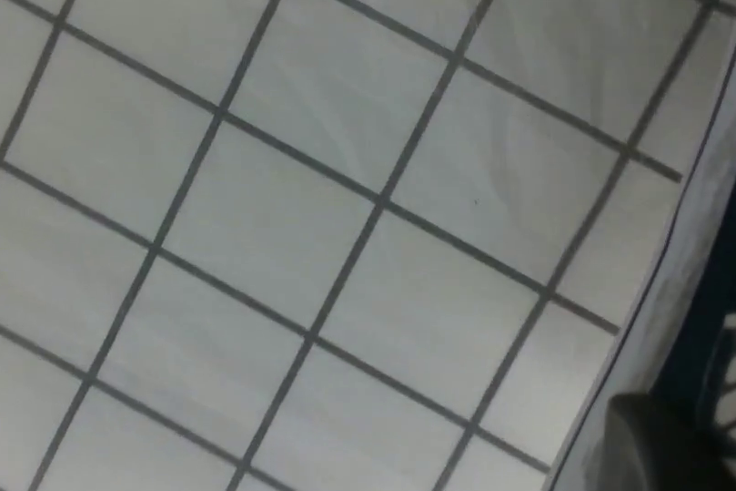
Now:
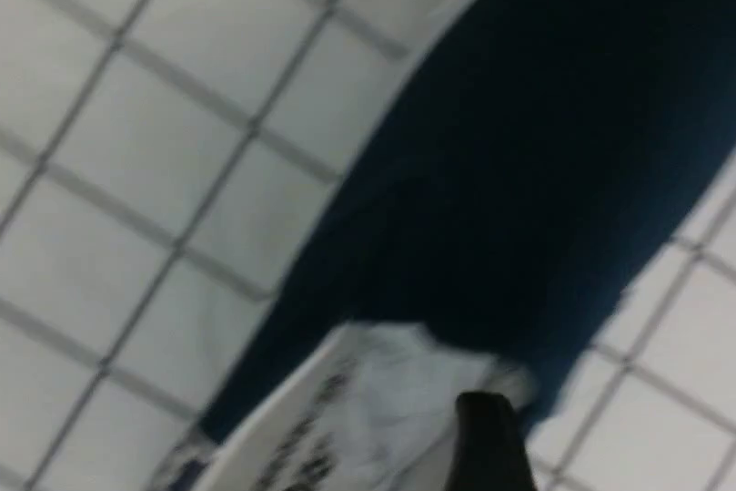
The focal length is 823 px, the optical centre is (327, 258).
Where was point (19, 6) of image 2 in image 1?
out of view
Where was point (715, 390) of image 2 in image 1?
out of view
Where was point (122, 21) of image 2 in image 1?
out of view
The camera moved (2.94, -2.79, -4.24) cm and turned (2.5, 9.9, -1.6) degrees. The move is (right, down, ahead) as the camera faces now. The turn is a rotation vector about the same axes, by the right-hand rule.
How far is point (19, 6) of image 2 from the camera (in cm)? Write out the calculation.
In image 1: out of view, so can't triangulate
Estimated depth ≈ 22.7 cm
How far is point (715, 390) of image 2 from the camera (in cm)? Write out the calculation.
In image 1: out of view, so can't triangulate
Estimated depth ≈ 25.6 cm
